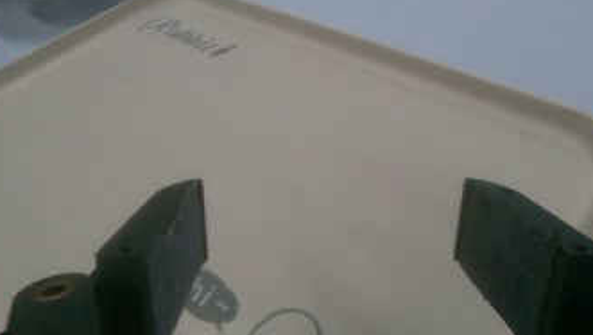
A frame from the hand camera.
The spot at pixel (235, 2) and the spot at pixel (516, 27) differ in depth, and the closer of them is the spot at pixel (516, 27).
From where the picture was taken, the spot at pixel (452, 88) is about 24.0cm away.
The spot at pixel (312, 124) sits 23.7cm from the camera.
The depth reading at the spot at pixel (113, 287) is 6.6cm.
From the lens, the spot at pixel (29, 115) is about 28.2cm away.
